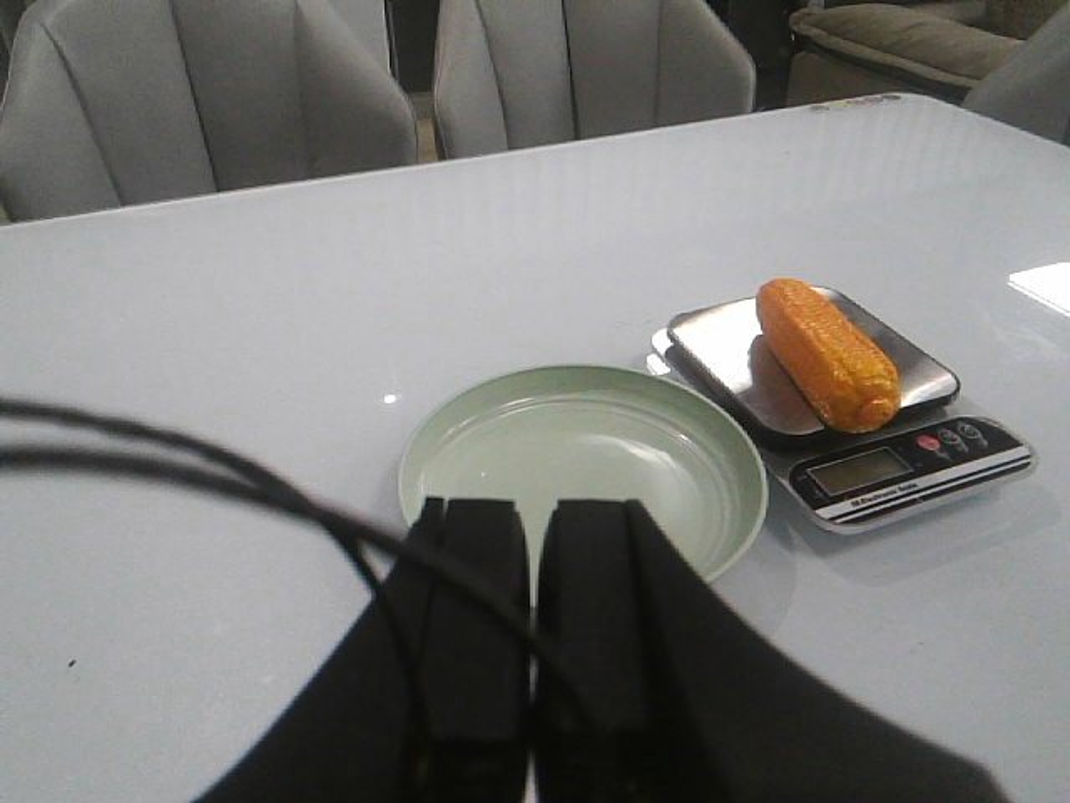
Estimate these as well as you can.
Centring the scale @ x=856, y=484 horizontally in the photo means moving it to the left.
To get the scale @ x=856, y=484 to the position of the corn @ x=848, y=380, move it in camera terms 1cm left, 6cm up and 0cm back.
